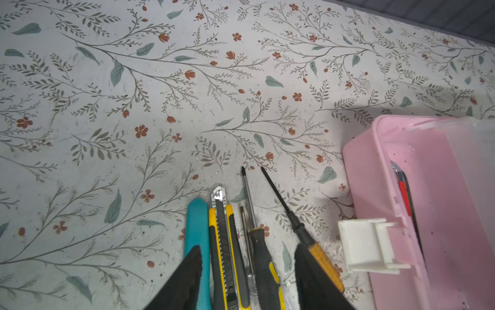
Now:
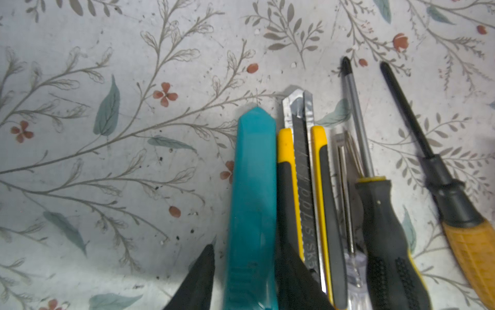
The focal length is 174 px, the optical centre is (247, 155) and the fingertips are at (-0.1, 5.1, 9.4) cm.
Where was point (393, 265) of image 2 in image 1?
[261, 272]
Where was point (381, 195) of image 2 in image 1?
[258, 237]
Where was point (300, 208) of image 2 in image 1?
[221, 251]
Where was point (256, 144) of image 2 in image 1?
[197, 217]
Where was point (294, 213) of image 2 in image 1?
[217, 255]
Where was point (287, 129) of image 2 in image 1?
[213, 208]
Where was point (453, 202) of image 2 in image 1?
[301, 235]
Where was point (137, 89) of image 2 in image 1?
[132, 194]
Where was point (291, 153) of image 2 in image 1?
[214, 221]
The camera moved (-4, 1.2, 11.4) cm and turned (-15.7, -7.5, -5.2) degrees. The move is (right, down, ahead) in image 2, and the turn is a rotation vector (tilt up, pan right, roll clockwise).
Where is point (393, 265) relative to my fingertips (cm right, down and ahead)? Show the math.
Match in image 1: (261, 272)
Lens distortion: small
Without the rotation = (261, 272) rotated by (15.7, 7.5, 5.2) degrees = (274, 215)
Parallax in x = 274 - 393 = -119 px
Pixels from centre = 274 - 247 = 27 px
Depth = (focal length * move right - pixels from centre * move ahead) / parallax = (174 * (-4) - 27 * 11.4) / (-119) = (-696 - 307.8) / (-119) = -1003.8 / (-119) = 8.4 cm
Right of the camera ~ 7.1 cm
Down from the camera ~ 5.0 cm
Offset = (right, down, depth) - fingertips = (7.1, 5.0, 8.4) - (-0.1, 5.1, 9.4) = (7.2, -0.1, -1.0) cm
Between the fingers? no
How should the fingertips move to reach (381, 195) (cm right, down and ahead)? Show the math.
Match in image 1: (258, 237)
Lens distortion: small
Without the rotation = (258, 237) rotated by (15.7, 7.5, 5.2) degrees = (274, 187)
Parallax in x = 274 - 381 = -107 px
Pixels from centre = 274 - 247 = 27 px
Depth = (focal length * move right - pixels from centre * move ahead) / parallax = (174 * (-4) - 27 * 11.4) / (-107) = (-696 - 307.8) / (-107) = -1003.8 / (-107) = 9.4 cm
Right of the camera = (x - centre x) * depth / focal length = (381 - 247) * 9.4 / 174 = 7.2 cm
Down from the camera = (y - centre y) * depth / focal length = (195 - 155) * 9.4 / 174 = 2.2 cm
Offset = (right, down, depth) - fingertips = (7.2, 2.2, 9.4) - (-0.1, 5.1, 9.4) = (7.3, -2.9, 0.0) cm
Between the fingers? no
